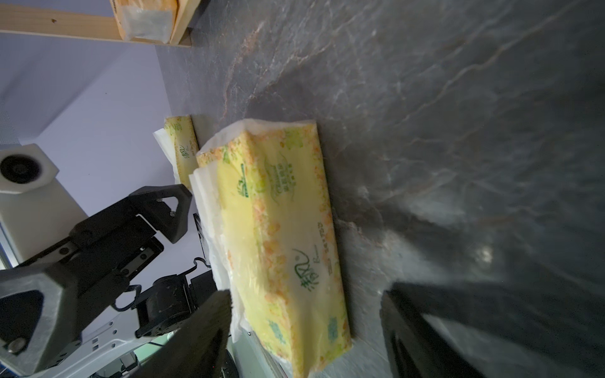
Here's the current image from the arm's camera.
Distance from the fingertips to the soft orange-yellow plastic-wrapped tissue pack near column 259, row 185: 0.054 metres.
